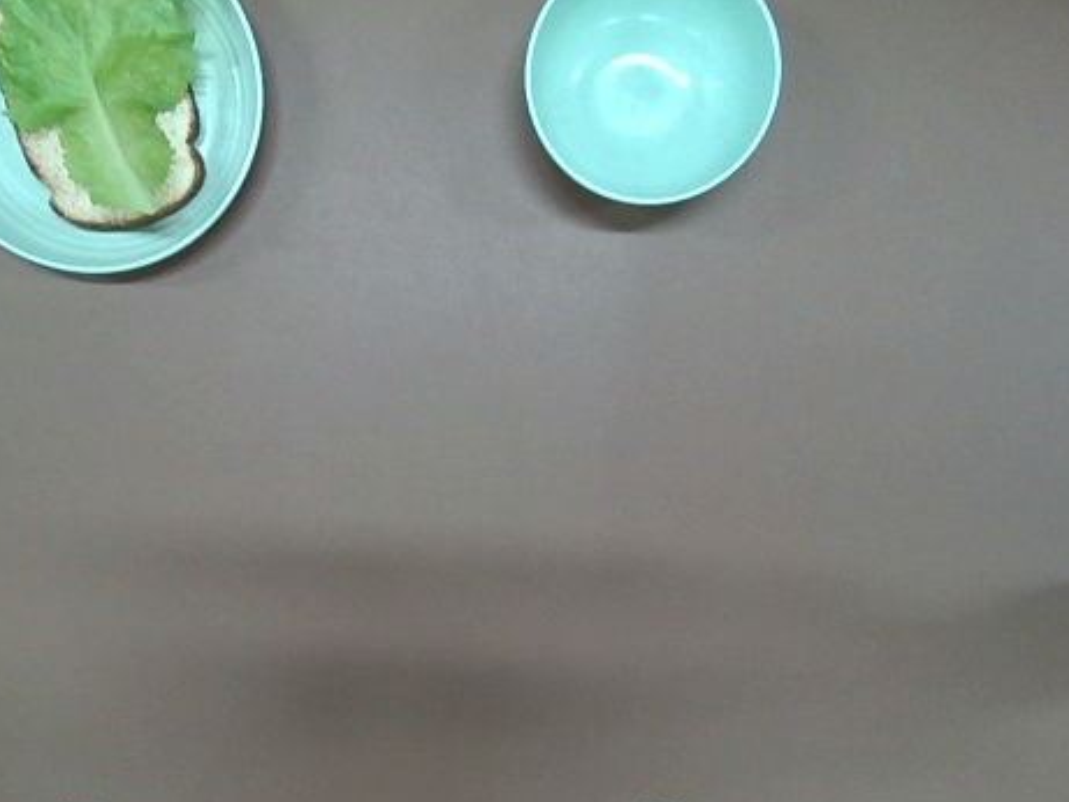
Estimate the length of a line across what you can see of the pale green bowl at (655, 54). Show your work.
Physical size ≈ 13.6 cm
Edges: (525, 73), (780, 73)
Size in pixels = 780 - 525 = 255 px
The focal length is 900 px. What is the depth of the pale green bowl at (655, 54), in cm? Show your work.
Distance from the camera = focal length × physical size / size in pixels = 900 × 13.6 / 255 = 48.0 cm
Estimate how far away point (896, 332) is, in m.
0.544
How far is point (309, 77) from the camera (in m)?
0.526
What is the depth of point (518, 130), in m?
0.530
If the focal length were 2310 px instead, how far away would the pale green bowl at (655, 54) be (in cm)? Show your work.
Distance from the camera = focal length × physical size / size in pixels = 2310 × 13.6 / 255 = 123.2 cm
